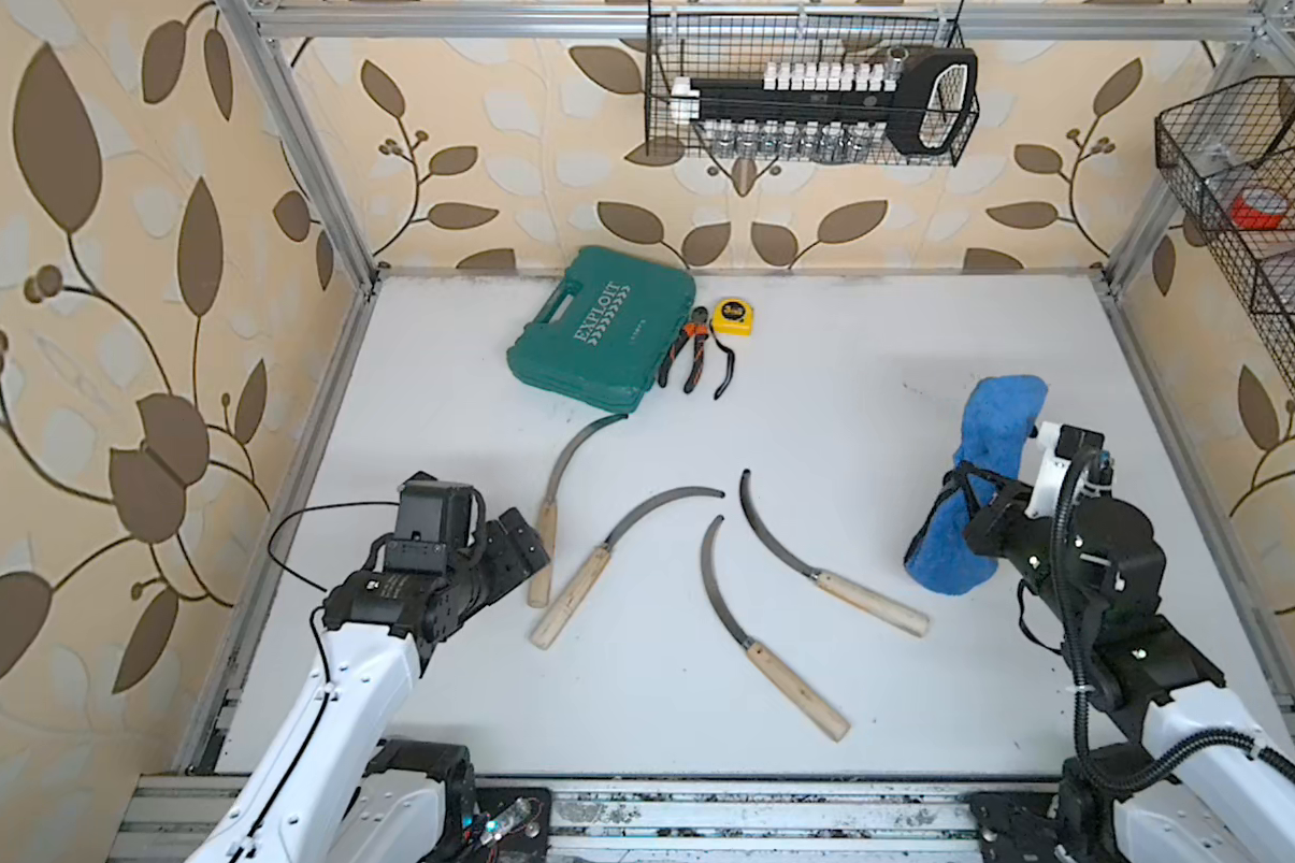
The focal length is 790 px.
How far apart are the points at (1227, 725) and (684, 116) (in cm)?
70.8
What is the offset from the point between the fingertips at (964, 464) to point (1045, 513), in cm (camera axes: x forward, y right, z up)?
-9.6, 4.1, -3.1
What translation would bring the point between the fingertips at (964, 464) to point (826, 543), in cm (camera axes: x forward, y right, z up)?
11.8, -12.2, -11.0
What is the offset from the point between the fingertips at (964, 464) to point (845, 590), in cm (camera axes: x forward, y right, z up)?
8.3, -10.7, -15.5
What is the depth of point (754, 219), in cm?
119.9
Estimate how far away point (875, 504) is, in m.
0.968
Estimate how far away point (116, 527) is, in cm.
75.7
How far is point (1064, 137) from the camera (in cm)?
107.5
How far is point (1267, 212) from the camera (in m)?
0.823
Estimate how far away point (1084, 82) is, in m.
1.011
